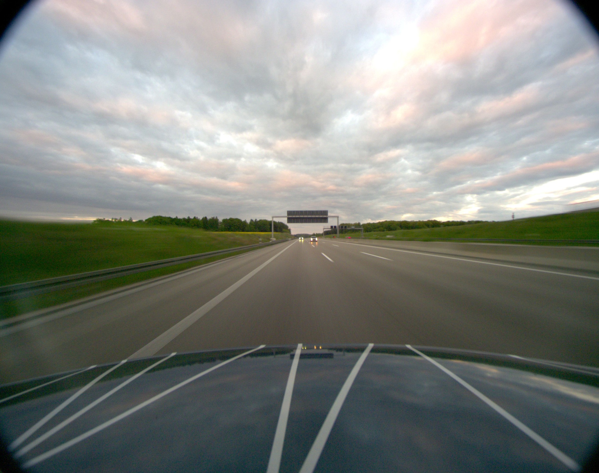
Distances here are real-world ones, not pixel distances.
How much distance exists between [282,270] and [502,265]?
1052 cm

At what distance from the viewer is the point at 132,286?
24.4ft

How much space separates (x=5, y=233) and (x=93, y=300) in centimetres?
572

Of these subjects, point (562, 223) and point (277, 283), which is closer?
point (277, 283)

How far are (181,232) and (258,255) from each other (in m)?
7.54

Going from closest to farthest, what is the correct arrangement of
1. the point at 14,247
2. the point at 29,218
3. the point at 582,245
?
the point at 14,247, the point at 29,218, the point at 582,245

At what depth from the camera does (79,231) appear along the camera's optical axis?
10.1m

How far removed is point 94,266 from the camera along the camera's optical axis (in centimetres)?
865

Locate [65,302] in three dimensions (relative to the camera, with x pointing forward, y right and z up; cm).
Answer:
(570, -638, -173)

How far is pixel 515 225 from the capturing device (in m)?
34.9

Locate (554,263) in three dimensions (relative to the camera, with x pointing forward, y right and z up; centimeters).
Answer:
(850, 1024, -101)

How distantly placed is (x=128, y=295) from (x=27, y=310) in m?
1.91

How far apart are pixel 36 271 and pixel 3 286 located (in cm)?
116

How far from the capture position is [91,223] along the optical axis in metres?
12.0

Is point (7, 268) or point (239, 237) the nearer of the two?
point (7, 268)

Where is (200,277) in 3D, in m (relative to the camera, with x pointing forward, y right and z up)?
(9.08, -4.31, -1.68)

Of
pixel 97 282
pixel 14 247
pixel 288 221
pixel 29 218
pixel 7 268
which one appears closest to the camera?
pixel 97 282

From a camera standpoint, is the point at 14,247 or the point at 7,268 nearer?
the point at 7,268

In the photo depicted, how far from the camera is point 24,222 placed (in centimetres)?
1003

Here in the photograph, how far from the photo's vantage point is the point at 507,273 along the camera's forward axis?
8288 mm

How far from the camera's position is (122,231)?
1276 cm

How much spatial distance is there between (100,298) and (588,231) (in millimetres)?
43830

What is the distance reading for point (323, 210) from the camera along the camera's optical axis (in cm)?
6668
